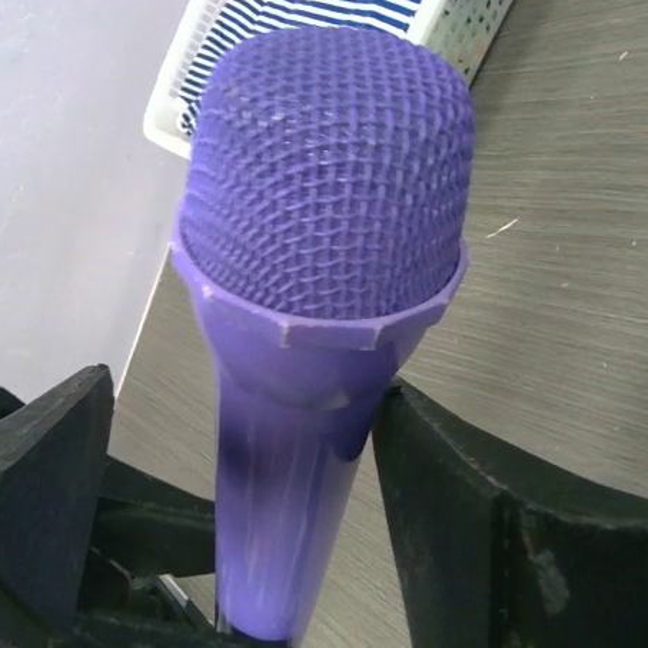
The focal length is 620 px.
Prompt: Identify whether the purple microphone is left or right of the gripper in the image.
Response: right

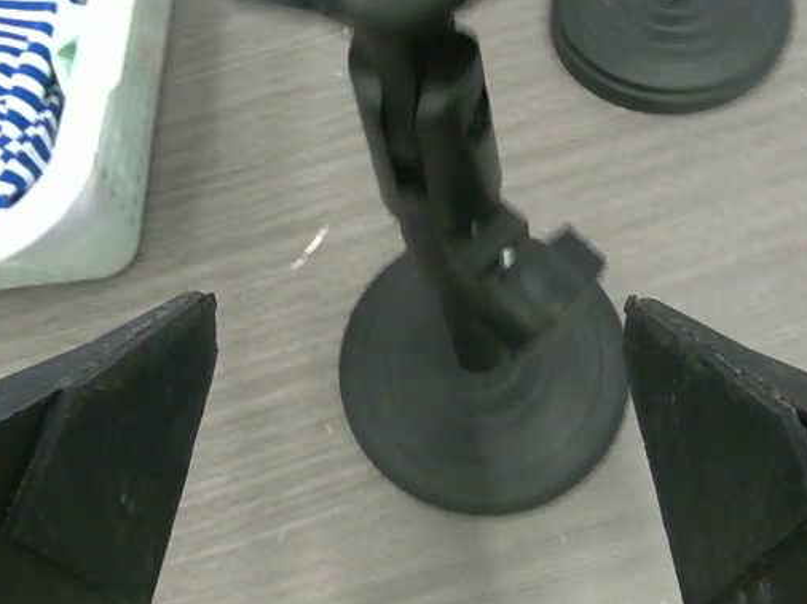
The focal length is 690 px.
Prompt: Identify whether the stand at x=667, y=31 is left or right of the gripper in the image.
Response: right

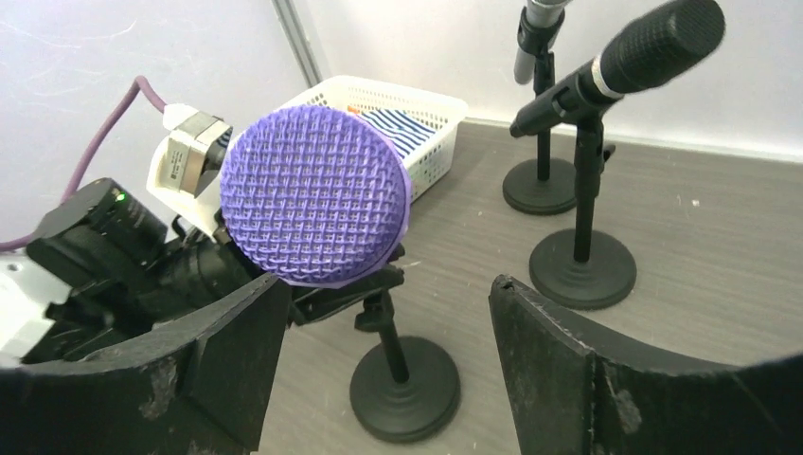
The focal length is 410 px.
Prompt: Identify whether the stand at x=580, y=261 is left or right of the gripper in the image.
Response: right

